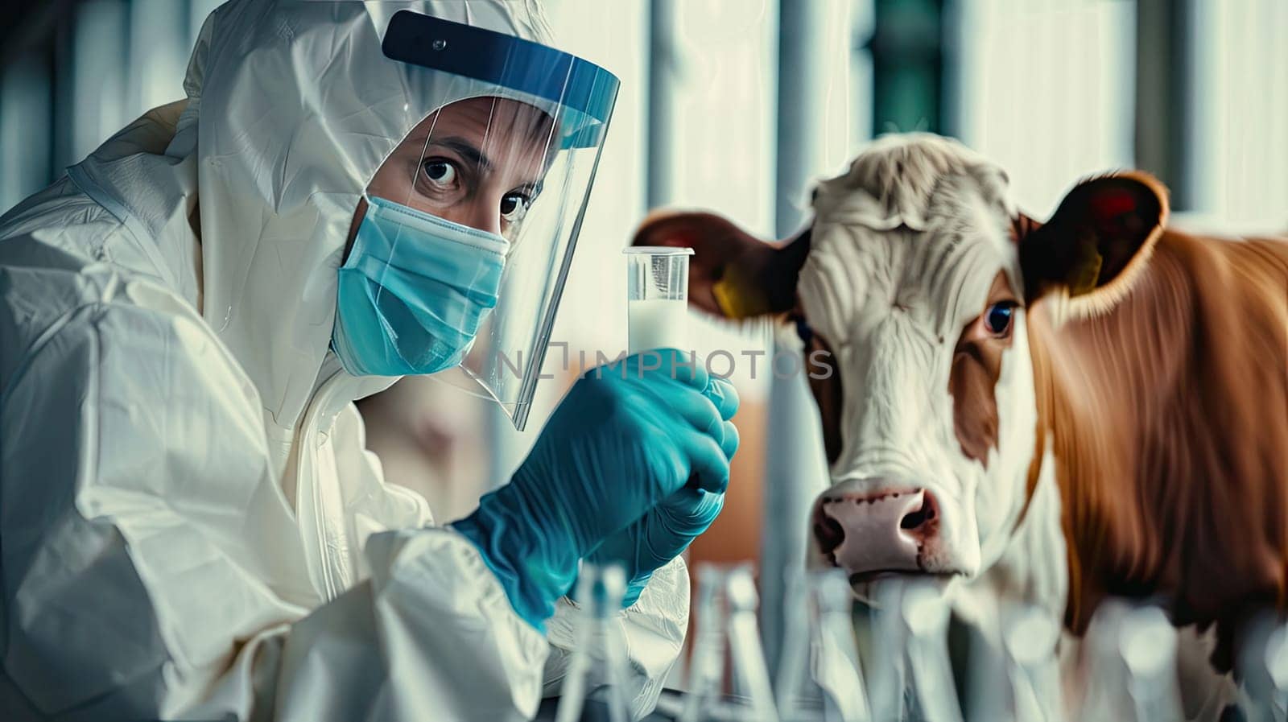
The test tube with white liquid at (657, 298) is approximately 3.6 centimetres in width.
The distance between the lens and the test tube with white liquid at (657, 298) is 77.8 centimetres.
